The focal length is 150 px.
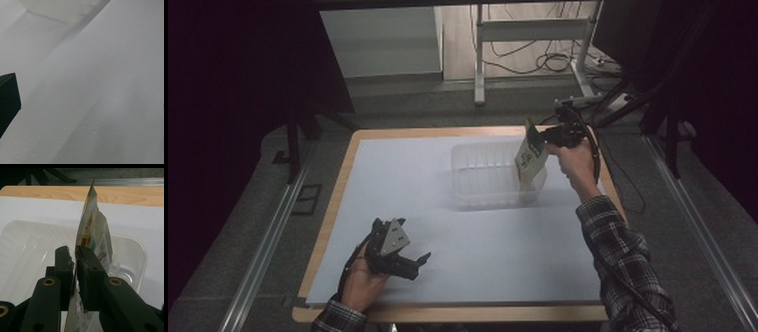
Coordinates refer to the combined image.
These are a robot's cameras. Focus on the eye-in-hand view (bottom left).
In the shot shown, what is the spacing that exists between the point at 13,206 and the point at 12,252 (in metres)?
0.218

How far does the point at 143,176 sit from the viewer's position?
3.569 feet

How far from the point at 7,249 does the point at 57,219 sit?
0.132 meters

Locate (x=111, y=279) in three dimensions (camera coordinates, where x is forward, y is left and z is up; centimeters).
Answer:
(7.5, -1.4, -1.4)

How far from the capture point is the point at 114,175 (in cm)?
118.0

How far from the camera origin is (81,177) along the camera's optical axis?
1.300m

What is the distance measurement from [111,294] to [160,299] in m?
0.182

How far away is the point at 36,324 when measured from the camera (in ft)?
0.152

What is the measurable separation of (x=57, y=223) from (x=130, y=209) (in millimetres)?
154

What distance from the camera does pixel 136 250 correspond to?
17.2cm

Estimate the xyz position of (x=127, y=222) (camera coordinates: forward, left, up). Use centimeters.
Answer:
(27.9, -7.9, 4.9)

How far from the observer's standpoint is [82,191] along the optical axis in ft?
1.212

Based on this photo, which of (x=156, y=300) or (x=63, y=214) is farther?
(x=63, y=214)

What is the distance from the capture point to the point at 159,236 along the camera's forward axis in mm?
250

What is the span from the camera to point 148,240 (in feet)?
0.829

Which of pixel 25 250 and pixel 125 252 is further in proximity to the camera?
pixel 25 250

